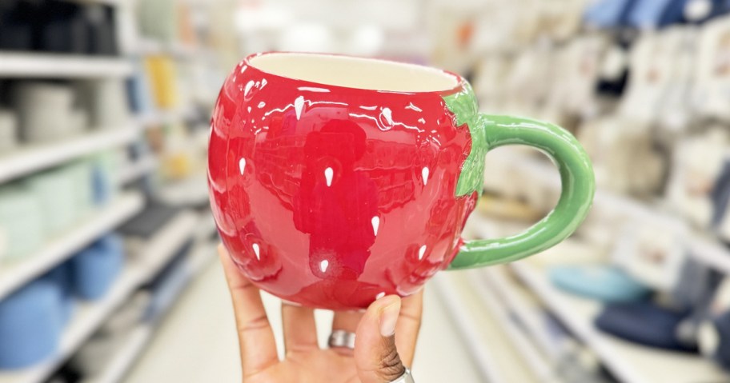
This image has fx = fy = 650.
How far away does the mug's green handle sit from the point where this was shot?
26.0 centimetres

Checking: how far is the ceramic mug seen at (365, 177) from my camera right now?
21.7 centimetres

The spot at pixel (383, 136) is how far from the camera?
21.7 centimetres

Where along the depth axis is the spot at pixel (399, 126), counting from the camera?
21.8 centimetres

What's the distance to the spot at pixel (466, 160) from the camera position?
23.6 centimetres

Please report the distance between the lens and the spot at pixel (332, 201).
21.7 centimetres

